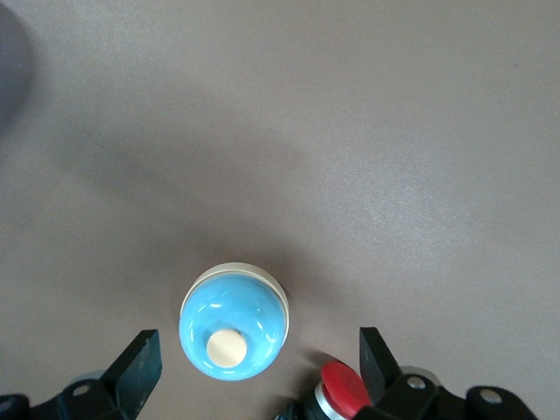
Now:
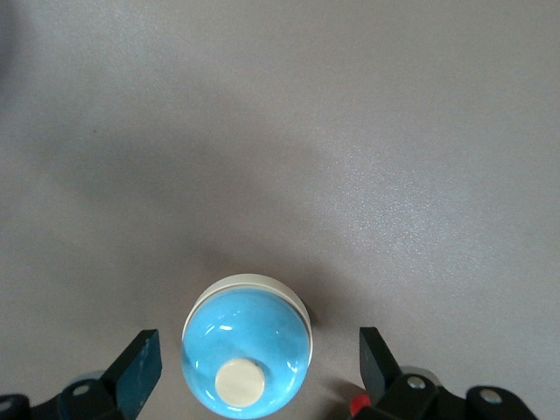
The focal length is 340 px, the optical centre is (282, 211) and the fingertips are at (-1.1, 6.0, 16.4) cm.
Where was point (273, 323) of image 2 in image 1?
[255, 302]
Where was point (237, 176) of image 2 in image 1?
[229, 175]
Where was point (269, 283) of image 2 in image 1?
[253, 270]
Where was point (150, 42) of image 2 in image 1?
[150, 54]
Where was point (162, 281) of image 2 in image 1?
[164, 266]
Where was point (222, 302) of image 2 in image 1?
[213, 285]
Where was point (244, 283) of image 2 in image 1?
[232, 269]
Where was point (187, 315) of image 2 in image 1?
[185, 297]
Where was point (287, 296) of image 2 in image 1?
[267, 280]
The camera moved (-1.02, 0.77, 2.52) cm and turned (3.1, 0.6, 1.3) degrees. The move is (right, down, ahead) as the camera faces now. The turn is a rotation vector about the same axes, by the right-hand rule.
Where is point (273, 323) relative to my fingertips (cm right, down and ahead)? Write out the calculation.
Match in image 1: (255, 302)
Lens distortion: small
Corrected for the turn = (255, 302) rotated by (-3.1, -0.6, -1.3) degrees = (253, 323)
Shift in x = 253 − 273 = -20 px
Pixels from centre = 253 − 282 = -29 px
Depth = (focal length × move right − pixels from centre × move ahead) ÷ shift = (340 × (-1.02) − (-29) × 2.52) ÷ (-20) = (-346.8 − (-73.08)) ÷ (-20) = -273.72 ÷ (-20) = 13.7 cm
Right of the camera = (x − centre x) × depth ÷ focal length = (273 − 282) × 13.7 ÷ 340 = -0.4 cm
Down from the camera = (y − centre y) × depth ÷ focal length = (323 − 211) × 13.7 ÷ 340 = 4.5 cm
Offset = (right, down, depth) − fingertips = (-0.4, 4.5, 13.7) − (-1.1, 6.0, 16.4) = (0.7, -1.5, -2.7) cm
Would the fingertips close on that exact spot? maybe
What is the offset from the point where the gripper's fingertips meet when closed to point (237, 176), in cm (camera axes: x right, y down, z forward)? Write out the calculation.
Match in image 1: (229, 175)
Lens distortion: small
Corrected for the turn = (229, 175) rotated by (-3.1, -0.6, -1.3) degrees = (225, 195)
Shift in y = 195 − 176 = 19 px
Pixels from centre = 195 − 211 = -16 px
Depth = (focal length × move down − pixels from centre × move ahead) ÷ shift = (340 × 0.77 − (-16) × 2.52) ÷ 19 = (261.8 − (-40.32)) ÷ 19 = 302.12 ÷ 19 = 15.9 cm
Right of the camera = (x − centre x) × depth ÷ focal length = (237 − 282) × 15.9 ÷ 340 = -2.1 cm
Down from the camera = (y − centre y) × depth ÷ focal length = (176 − 211) × 15.9 ÷ 340 = -1.6 cm
Offset = (right, down, depth) − fingertips = (-2.1, -1.6, 15.9) − (-1.1, 6.0, 16.4) = (-1.0, -7.6, -0.5) cm
Would the fingertips close on that exact spot? no
